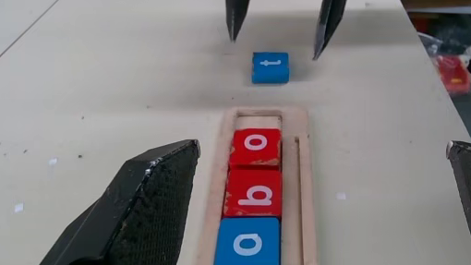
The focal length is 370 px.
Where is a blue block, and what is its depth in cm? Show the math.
Position in the image: (248, 241)
Edges: (217, 246), (279, 246)
Size in the image = 279 − 217 = 62 px
Actual size ≈ 3.0 cm
Distance from the camera = focal length × actual size / size in the image = 370 × 3.0 / 62 = 17.9 cm
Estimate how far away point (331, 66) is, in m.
0.310
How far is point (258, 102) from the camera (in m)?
0.273
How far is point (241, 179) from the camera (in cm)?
20.9
